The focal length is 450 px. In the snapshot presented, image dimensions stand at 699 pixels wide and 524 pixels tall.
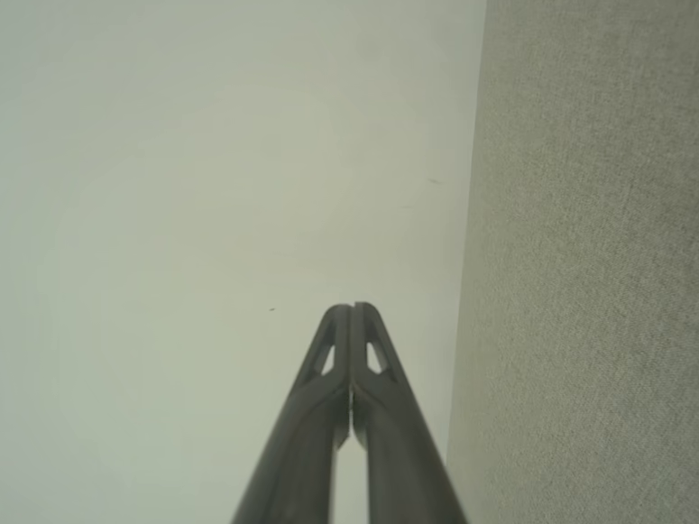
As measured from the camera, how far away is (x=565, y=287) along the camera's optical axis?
0.231 metres

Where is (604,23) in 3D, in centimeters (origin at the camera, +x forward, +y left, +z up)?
(19.7, -11.3, 10.6)

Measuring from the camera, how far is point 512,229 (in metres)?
0.304

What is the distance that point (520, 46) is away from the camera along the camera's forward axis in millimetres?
291

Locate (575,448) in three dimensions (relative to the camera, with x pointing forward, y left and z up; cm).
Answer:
(22.1, -12.1, -10.0)

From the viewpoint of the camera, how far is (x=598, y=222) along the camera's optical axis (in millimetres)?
202

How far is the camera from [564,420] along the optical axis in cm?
23.4

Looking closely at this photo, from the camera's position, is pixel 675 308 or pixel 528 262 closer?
pixel 675 308

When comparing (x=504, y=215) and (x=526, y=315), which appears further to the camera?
(x=504, y=215)

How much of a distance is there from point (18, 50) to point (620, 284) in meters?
0.584

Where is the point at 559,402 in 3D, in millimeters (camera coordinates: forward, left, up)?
(238, -119, -79)

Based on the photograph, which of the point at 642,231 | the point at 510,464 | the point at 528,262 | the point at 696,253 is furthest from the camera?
the point at 510,464

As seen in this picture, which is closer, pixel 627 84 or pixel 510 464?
pixel 627 84

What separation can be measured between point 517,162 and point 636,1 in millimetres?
124

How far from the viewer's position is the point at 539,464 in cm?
26.4

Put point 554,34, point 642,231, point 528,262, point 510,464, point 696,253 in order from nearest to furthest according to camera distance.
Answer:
point 696,253 < point 642,231 < point 554,34 < point 528,262 < point 510,464

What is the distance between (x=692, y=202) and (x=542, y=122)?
12.4cm

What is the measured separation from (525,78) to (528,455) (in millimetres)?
243

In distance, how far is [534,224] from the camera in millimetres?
269

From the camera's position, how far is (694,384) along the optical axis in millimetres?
148

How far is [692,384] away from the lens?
0.149 metres

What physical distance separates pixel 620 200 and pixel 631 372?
2.93 inches

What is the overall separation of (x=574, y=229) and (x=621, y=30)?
0.089 meters
